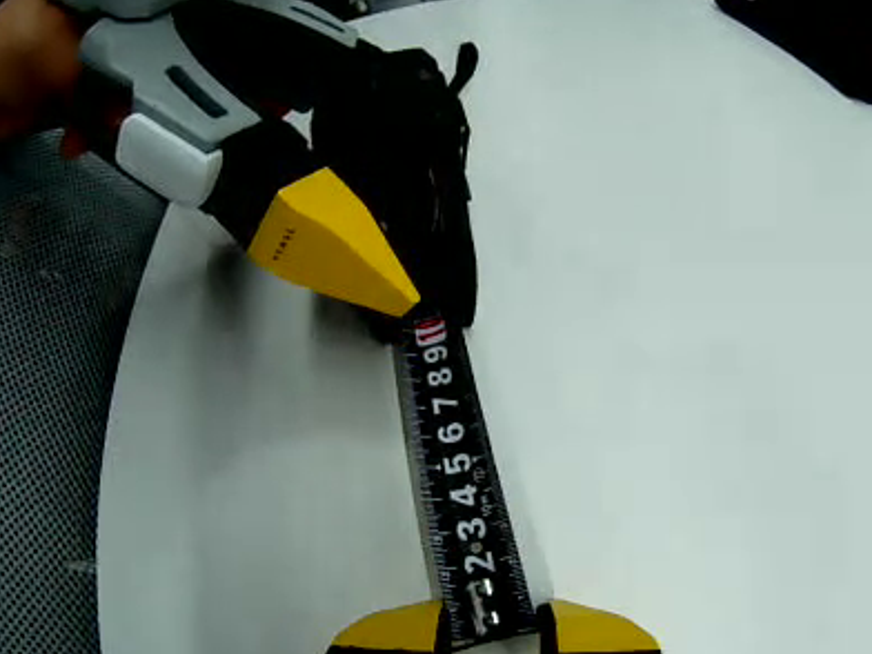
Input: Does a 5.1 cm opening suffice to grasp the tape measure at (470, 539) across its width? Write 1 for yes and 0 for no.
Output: 1
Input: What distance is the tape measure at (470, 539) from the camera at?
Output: About 0.115 m.
